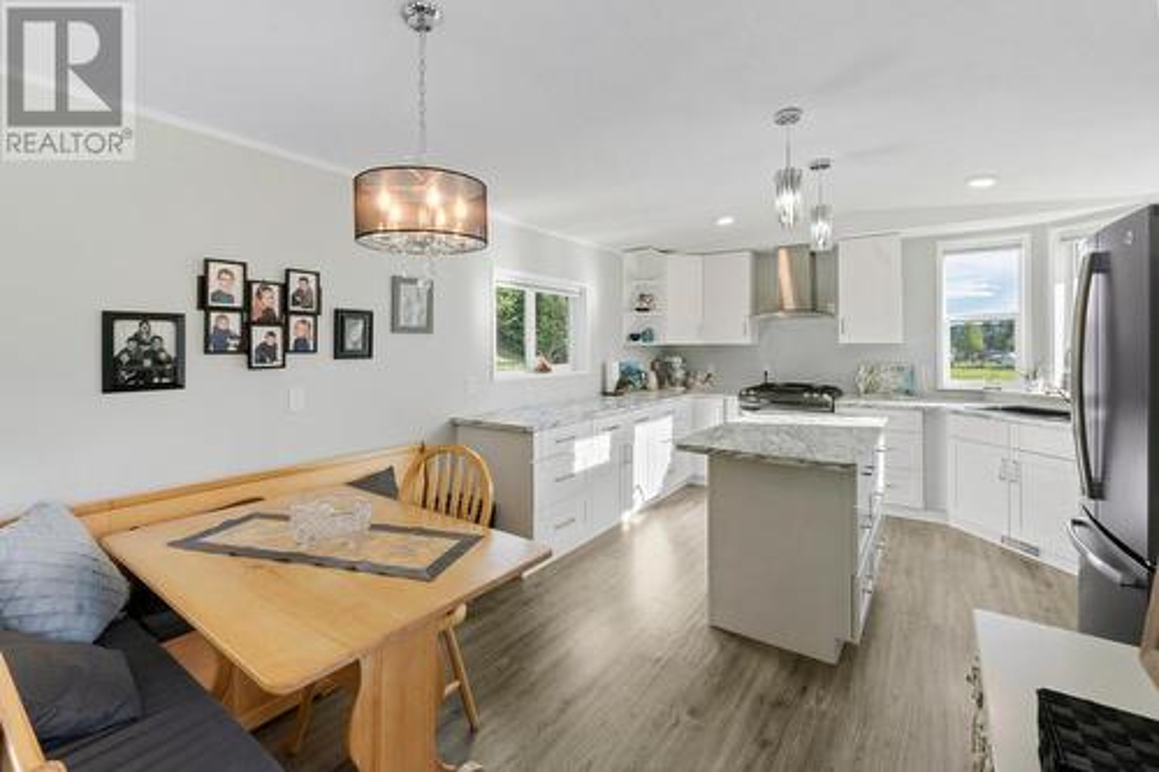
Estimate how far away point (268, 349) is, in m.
2.564
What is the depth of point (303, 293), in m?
2.697
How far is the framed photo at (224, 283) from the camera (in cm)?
241.2
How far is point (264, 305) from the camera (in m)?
2.551
